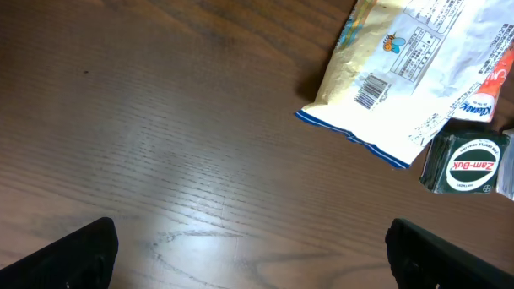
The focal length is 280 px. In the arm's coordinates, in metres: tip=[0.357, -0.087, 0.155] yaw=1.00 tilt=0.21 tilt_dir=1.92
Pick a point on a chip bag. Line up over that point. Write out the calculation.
Chip bag: at (416, 61)
Going straight down, the gripper lands at: (225, 123)
Offset right in the picture: about 0.143 m
Offset up in the picture: about 0.059 m
Picture right, in the arm's axes = (cos(yaw), sin(yaw)) = (cos(1.00), sin(1.00)) = (0.540, 0.841)
Picture up, in the arm's axes = (-sin(yaw), cos(yaw)) = (-0.841, 0.540)
Move = offset right * picture right + offset up * picture up = 0.143 * (0.540, 0.841) + 0.059 * (-0.841, 0.540) = (0.028, 0.152) m
Target = tip + move = (0.357, -0.087) + (0.028, 0.152) = (0.385, 0.065) m
Distance to move = sqrt(0.028^2 + 0.152^2) = 0.155 m
Lined up to begin with (within 0.02 m)? 0.155 >= 0.02, so no
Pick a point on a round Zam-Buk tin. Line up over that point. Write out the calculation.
Round Zam-Buk tin: at (473, 161)
Going straight down, the gripper lands at: (225, 123)
Offset right in the picture: about 0.235 m
Offset up in the picture: about -0.033 m
Picture right, in the arm's axes = (cos(yaw), sin(yaw)) = (cos(1.00), sin(1.00)) = (0.540, 0.841)
Picture up, in the arm's axes = (-sin(yaw), cos(yaw)) = (-0.841, 0.540)
Move = offset right * picture right + offset up * picture up = 0.235 * (0.540, 0.841) + (-0.033) * (-0.841, 0.540) = (0.155, 0.180) m
Target = tip + move = (0.357, -0.087) + (0.155, 0.180) = (0.512, 0.093) m
Distance to move = sqrt(0.155^2 + 0.180^2) = 0.238 m
Lined up to begin with (within 0.02 m)? 0.238 >= 0.02, so no
